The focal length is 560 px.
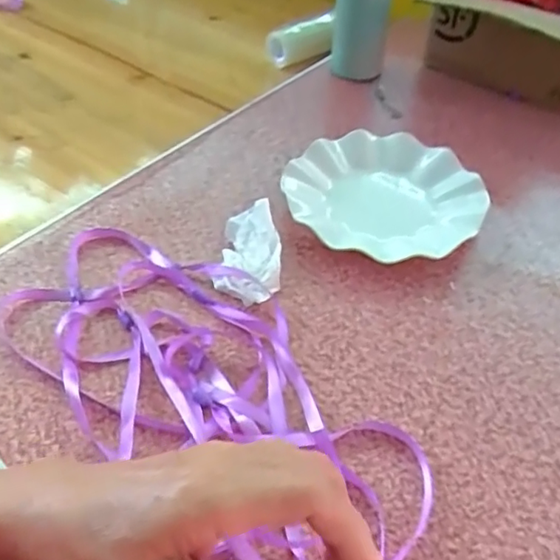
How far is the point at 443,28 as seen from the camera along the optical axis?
66.3 centimetres

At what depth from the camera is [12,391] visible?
0.402 metres

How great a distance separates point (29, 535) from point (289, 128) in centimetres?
49.3

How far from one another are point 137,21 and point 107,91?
197 millimetres

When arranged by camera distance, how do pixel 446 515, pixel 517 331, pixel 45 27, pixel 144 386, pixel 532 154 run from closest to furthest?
pixel 446 515 → pixel 144 386 → pixel 517 331 → pixel 532 154 → pixel 45 27

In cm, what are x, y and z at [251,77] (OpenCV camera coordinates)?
(-3.9, -27.9, 77.3)

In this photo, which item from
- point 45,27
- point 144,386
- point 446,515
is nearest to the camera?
point 446,515

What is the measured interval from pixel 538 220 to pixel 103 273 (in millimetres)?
402

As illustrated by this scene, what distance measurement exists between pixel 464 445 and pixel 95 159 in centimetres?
52.0

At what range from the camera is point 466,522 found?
0.346 meters

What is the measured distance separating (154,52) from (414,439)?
2.221 ft

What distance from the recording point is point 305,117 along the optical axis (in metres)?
0.642

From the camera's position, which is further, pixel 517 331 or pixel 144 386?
pixel 517 331

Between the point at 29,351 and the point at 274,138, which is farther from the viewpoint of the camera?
the point at 274,138

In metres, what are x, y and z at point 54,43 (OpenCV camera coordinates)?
(-0.328, -0.343, 0.814)

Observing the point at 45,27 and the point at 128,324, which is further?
the point at 45,27

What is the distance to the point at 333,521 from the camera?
8.48 inches

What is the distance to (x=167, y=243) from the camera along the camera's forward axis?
506 millimetres

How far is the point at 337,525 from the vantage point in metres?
0.216

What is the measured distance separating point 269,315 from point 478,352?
0.164 m

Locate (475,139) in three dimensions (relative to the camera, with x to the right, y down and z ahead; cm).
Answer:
(21.4, -15.4, 61.6)

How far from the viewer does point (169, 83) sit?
0.777m

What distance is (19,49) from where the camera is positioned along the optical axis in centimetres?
80.5
